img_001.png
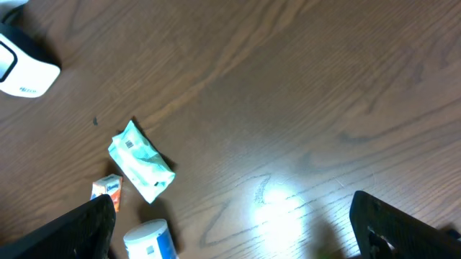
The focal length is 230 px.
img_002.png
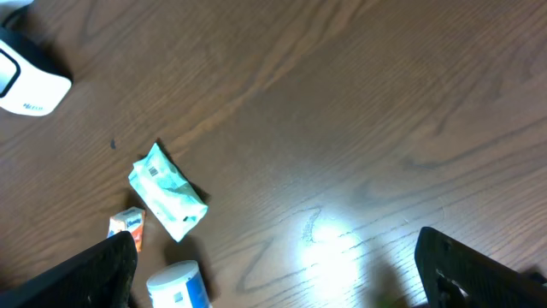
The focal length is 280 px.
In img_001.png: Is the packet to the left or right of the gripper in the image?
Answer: Left.
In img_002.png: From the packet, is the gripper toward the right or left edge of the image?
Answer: Right.
